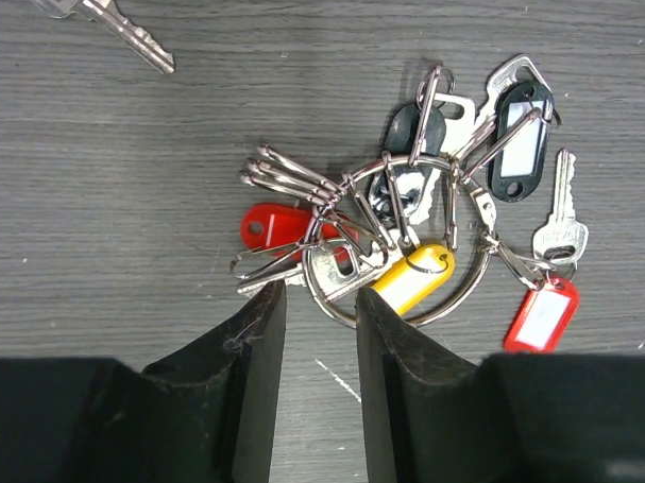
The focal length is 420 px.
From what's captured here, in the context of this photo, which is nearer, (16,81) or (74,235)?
(16,81)

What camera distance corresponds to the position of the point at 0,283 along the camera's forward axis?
0.166m

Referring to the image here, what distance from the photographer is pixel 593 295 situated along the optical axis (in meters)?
0.203

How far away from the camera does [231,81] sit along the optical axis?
0.488 feet

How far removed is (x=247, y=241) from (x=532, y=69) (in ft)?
0.427

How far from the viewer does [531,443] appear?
0.032m

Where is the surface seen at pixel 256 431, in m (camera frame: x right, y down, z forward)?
(-0.015, 0.043, 0.093)

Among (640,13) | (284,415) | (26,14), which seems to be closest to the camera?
(26,14)

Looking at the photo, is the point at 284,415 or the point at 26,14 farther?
the point at 284,415

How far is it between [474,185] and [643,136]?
7.8cm

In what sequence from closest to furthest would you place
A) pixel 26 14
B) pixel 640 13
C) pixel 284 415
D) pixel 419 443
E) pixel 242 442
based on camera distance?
pixel 419 443, pixel 242 442, pixel 26 14, pixel 640 13, pixel 284 415

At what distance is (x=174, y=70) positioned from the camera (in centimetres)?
14.5

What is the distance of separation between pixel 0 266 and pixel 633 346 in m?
0.303

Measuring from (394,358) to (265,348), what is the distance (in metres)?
0.035

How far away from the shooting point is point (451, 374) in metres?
0.072

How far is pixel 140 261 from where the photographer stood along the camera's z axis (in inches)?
6.67

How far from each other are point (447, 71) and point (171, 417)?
151mm

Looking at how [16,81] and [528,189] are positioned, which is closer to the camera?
[16,81]

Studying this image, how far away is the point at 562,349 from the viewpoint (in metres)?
0.213

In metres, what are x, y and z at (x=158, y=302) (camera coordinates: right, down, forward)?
(-0.070, 0.026, 0.177)

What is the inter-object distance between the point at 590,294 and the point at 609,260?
19mm

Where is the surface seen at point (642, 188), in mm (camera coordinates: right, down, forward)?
(143, -24, 184)

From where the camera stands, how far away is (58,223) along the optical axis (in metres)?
0.160
